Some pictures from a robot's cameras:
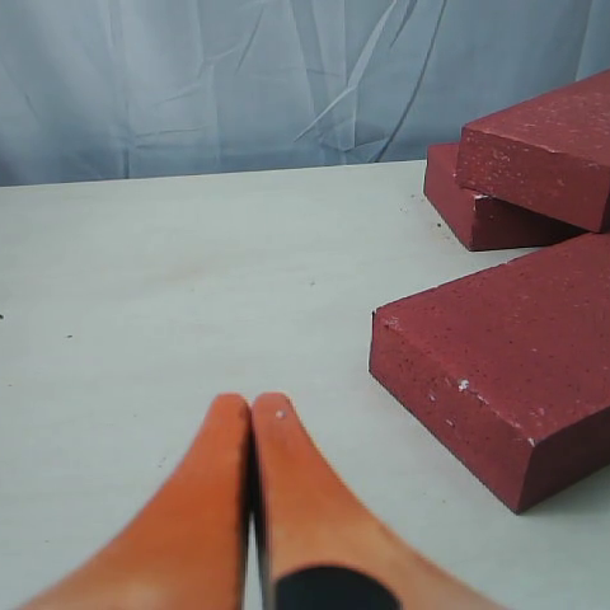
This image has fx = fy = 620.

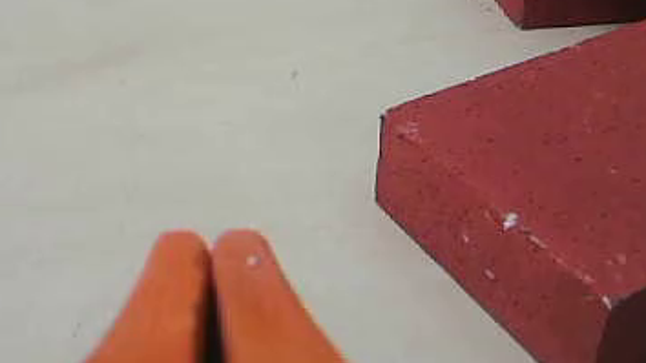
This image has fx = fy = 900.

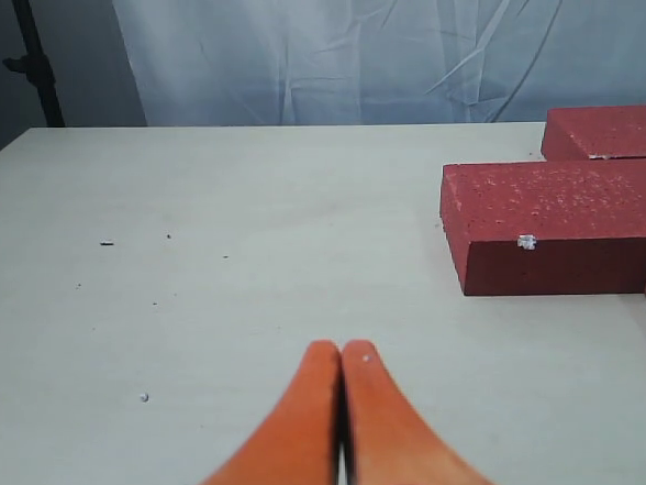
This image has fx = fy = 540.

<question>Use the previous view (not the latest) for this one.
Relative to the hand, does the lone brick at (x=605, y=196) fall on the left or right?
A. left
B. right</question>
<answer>B.</answer>
